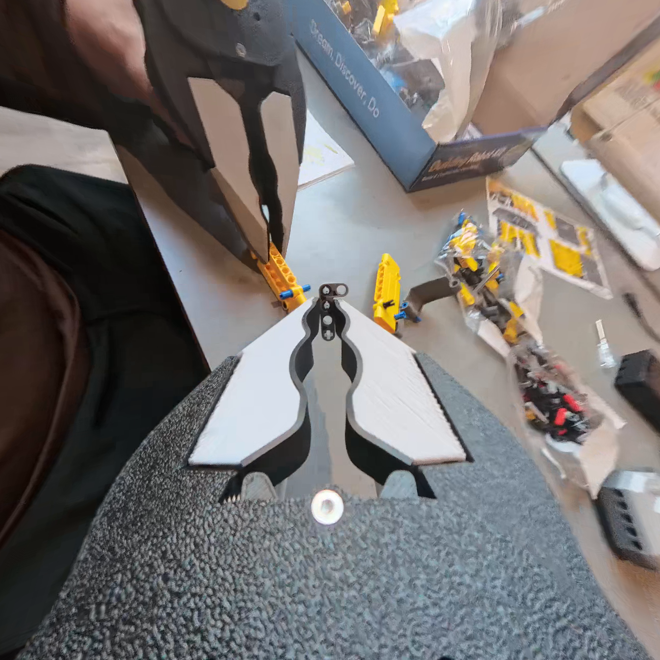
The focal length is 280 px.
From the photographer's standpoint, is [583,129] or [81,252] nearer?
[81,252]

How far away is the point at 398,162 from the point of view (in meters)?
0.30

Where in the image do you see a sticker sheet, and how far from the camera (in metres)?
(557, 235), 0.380 metres

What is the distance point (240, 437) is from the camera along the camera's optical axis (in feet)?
0.23

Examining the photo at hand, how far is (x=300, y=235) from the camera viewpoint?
0.794 ft

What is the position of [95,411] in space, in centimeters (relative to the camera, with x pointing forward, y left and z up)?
(21.0, 17.8, -6.2)

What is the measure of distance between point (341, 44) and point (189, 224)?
0.28 meters

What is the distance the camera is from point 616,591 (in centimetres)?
20.2

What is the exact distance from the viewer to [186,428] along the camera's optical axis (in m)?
0.07

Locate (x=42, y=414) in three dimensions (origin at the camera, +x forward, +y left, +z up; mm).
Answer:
(180, 187, -55)

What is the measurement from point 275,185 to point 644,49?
1.587ft

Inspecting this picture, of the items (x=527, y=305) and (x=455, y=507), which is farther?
(x=527, y=305)

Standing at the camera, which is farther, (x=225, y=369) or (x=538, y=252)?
(x=538, y=252)

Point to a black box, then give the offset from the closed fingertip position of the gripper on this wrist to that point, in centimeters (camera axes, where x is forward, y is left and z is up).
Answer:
(639, 378), offset (12.1, -30.6, -6.2)

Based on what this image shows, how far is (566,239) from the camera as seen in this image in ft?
1.26

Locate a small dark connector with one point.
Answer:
(330, 310)

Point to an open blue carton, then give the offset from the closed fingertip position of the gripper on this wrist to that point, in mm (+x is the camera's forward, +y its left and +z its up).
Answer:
(375,96), offset (144, -49, 236)

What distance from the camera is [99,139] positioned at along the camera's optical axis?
1.01m

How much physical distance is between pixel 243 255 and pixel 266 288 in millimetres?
33

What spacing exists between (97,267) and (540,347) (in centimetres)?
41.9

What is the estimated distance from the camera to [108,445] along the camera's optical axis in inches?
8.11
